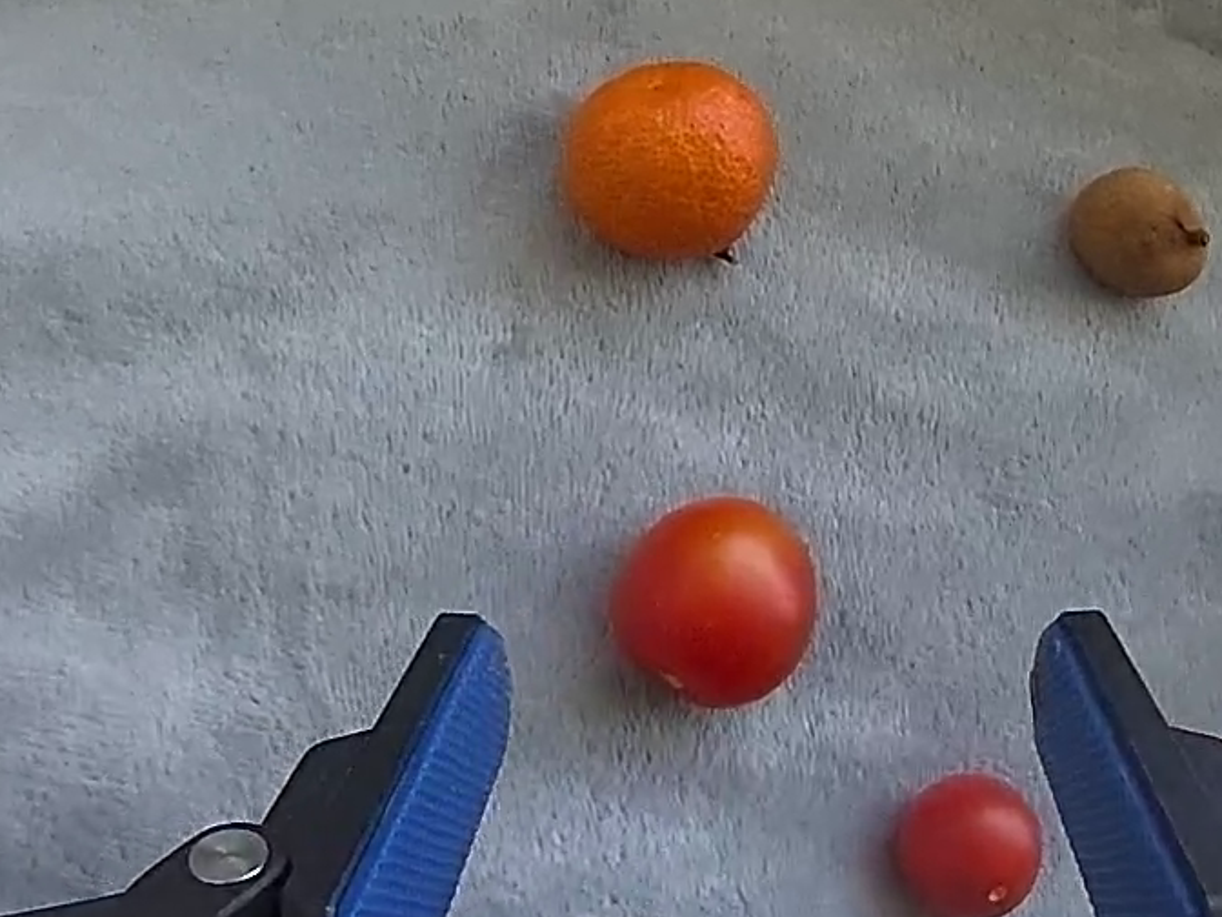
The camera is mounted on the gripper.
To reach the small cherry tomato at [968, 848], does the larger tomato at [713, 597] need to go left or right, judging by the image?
right
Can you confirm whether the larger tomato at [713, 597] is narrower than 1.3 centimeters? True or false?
false
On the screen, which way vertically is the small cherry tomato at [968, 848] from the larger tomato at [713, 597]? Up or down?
down
